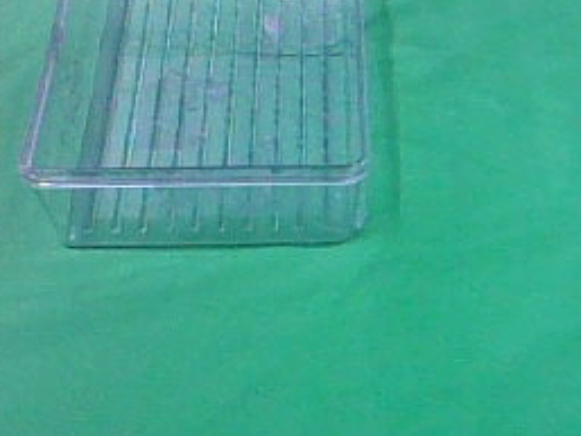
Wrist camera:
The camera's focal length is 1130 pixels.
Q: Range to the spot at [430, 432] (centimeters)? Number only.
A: 39.8
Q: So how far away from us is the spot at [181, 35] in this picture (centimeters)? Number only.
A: 55.1
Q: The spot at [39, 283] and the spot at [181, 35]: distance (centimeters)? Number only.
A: 15.8
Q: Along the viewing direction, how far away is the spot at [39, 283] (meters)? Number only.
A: 0.452
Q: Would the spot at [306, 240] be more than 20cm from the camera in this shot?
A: yep
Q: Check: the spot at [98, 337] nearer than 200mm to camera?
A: nope
